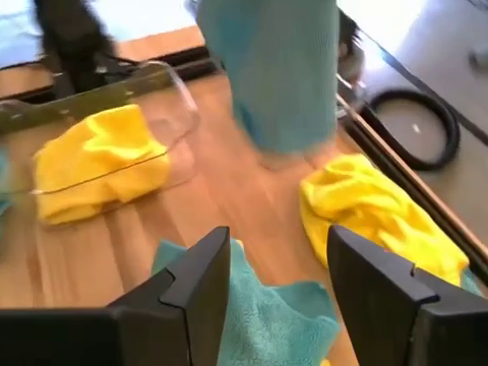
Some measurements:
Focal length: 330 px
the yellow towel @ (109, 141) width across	17.4 cm
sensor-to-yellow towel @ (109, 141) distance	48.5 cm
